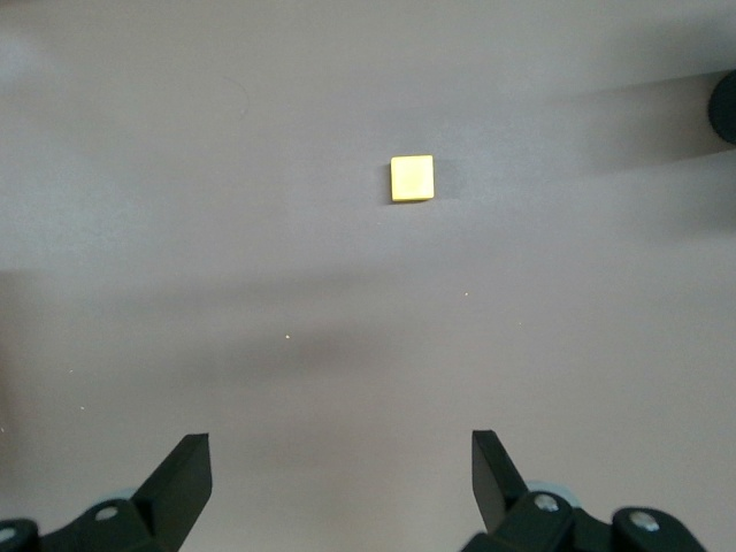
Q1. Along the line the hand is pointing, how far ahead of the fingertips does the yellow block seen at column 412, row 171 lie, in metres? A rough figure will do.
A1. ~0.39 m

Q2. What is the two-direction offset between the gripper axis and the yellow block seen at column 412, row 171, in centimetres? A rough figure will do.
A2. right: 6 cm; up: 14 cm

